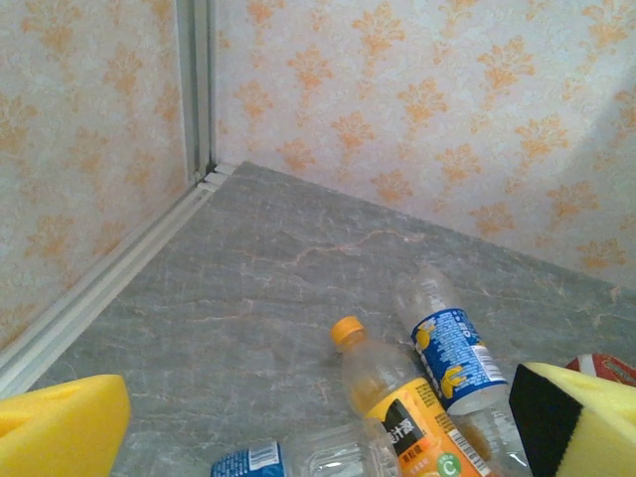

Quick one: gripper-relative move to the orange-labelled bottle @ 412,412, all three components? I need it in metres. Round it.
0.07 m to the right, 0.17 m down, 0.14 m forward
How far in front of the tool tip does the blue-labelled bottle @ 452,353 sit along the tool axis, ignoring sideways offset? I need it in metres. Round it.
0.19 m
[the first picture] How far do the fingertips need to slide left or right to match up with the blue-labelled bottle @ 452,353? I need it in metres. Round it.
0.12 m to the right
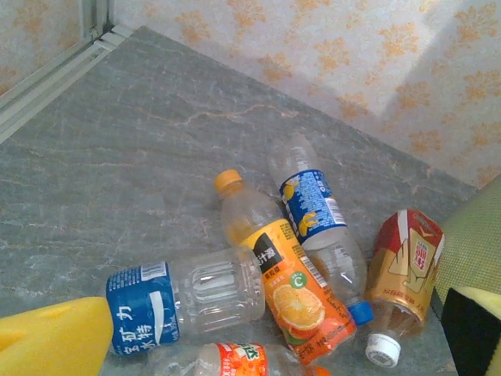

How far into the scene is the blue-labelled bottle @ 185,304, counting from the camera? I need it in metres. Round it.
0.26 m
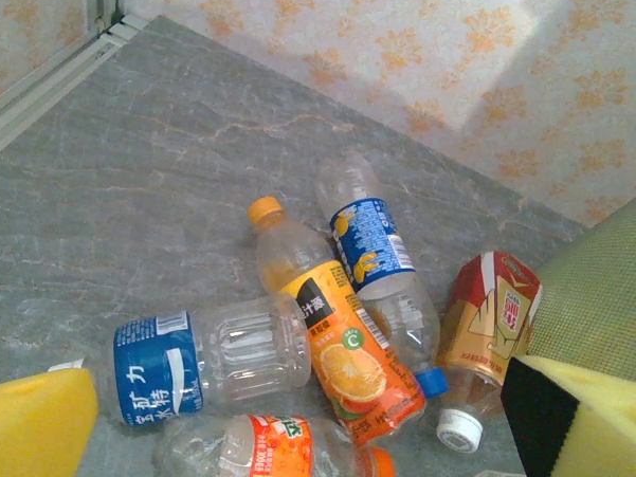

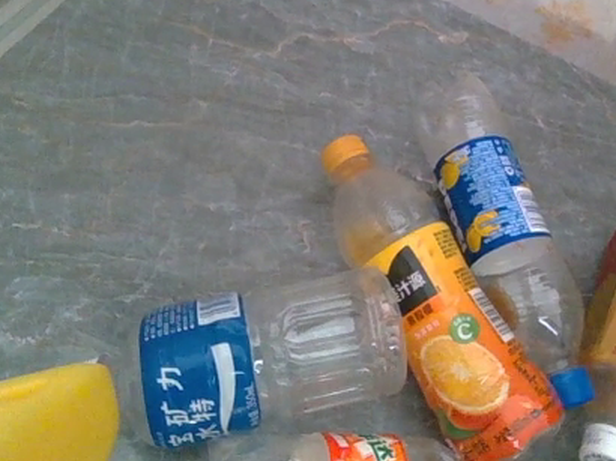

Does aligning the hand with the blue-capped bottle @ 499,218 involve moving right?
yes
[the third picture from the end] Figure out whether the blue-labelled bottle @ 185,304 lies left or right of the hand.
left
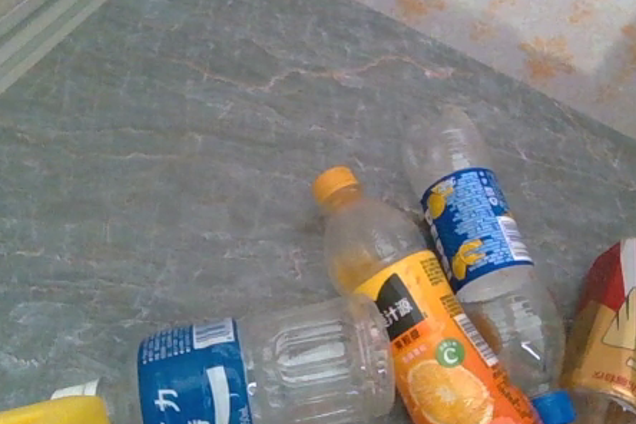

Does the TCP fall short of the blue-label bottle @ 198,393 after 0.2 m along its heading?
no
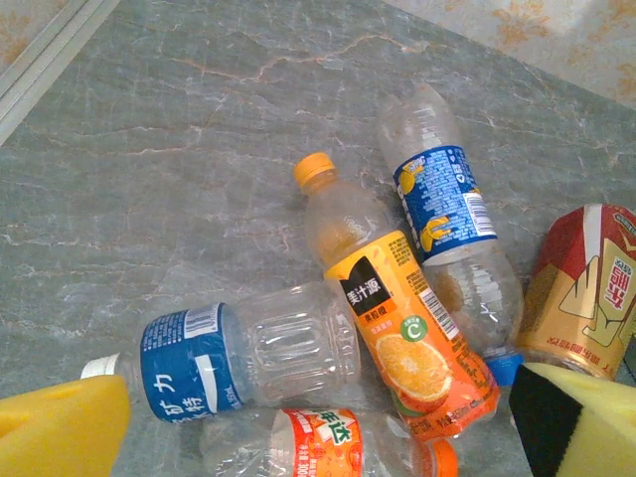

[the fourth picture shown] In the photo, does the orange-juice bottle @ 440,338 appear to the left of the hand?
no
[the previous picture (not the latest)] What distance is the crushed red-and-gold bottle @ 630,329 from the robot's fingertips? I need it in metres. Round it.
0.31 m
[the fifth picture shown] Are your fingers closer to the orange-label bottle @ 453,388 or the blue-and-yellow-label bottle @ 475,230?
the orange-label bottle
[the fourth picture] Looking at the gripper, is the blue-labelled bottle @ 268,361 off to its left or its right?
left
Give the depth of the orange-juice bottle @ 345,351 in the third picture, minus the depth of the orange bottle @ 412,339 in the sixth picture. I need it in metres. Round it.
0.06 m
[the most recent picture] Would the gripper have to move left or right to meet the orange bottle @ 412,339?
right
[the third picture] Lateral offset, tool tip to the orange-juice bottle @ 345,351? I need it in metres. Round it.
0.03 m to the right
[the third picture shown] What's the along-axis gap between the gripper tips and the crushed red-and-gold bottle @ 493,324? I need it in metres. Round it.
0.21 m
